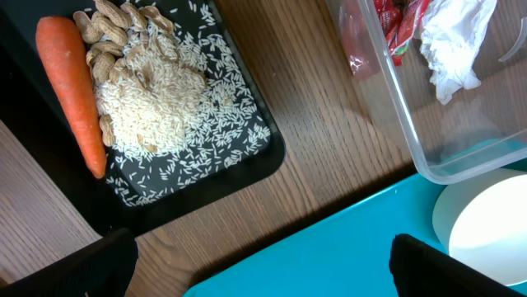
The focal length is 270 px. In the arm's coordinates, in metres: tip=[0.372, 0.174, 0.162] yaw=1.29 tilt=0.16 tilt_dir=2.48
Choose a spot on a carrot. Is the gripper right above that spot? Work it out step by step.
Carrot: pixel (73, 91)
Where the gripper would land: (253, 132)
Offset right in the image: about -0.144 m
Offset up in the image: about 0.040 m
Image right, in the arm's axes = (cos(yaw), sin(yaw)) = (cos(1.29), sin(1.29)) = (0.277, 0.961)
Image up, in the arm's axes = (-sin(yaw), cos(yaw)) = (-0.961, 0.277)
Move = offset right * image right + offset up * image up = -0.144 * (0.277, 0.961) + 0.040 * (-0.961, 0.277) = (-0.078, -0.127) m
New position = tip + move = (0.372, 0.174) + (-0.078, -0.127) = (0.294, 0.047) m
Length of the move = sqrt((-0.078)^2 + (-0.127)^2) = 0.149 m
Lined up (within 0.02 m)? 0.149 >= 0.02, so no
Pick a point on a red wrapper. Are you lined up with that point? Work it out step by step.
Red wrapper: pixel (394, 24)
Where the gripper would land: (253, 132)
Offset right in the image: about 0.110 m
Offset up in the image: about 0.091 m
Image right, in the arm's axes = (cos(yaw), sin(yaw)) = (cos(1.29), sin(1.29)) = (0.277, 0.961)
Image up, in the arm's axes = (-sin(yaw), cos(yaw)) = (-0.961, 0.277)
Move = offset right * image right + offset up * image up = 0.110 * (0.277, 0.961) + 0.091 * (-0.961, 0.277) = (-0.057, 0.131) m
New position = tip + move = (0.372, 0.174) + (-0.057, 0.131) = (0.315, 0.305) m
Length of the move = sqrt((-0.057)^2 + 0.131^2) = 0.143 m
Lined up (within 0.02 m)? 0.143 >= 0.02, so no
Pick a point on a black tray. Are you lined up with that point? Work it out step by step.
Black tray: pixel (256, 157)
Where the gripper would land: (253, 132)
Offset right in the image: about 0.003 m
Offset up in the image: about -0.025 m
Image right, in the arm's axes = (cos(yaw), sin(yaw)) = (cos(1.29), sin(1.29)) = (0.277, 0.961)
Image up, in the arm's axes = (-sin(yaw), cos(yaw)) = (-0.961, 0.277)
Move = offset right * image right + offset up * image up = 0.003 * (0.277, 0.961) + (-0.025) * (-0.961, 0.277) = (0.025, -0.004) m
New position = tip + move = (0.372, 0.174) + (0.025, -0.004) = (0.397, 0.170) m
Length of the move = sqrt(0.025^2 + (-0.004)^2) = 0.025 m
Lined up (within 0.02 m)? 0.025 >= 0.02, so no
